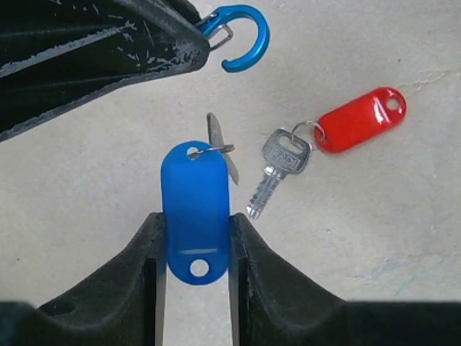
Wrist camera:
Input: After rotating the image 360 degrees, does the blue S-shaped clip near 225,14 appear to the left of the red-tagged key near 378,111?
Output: yes
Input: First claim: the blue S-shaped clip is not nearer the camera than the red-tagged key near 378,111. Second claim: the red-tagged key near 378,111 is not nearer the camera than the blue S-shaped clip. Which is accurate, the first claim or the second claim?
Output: the second claim
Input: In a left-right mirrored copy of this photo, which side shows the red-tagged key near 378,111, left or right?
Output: left
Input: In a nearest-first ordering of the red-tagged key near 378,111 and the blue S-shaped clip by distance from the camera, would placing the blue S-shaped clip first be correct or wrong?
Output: correct
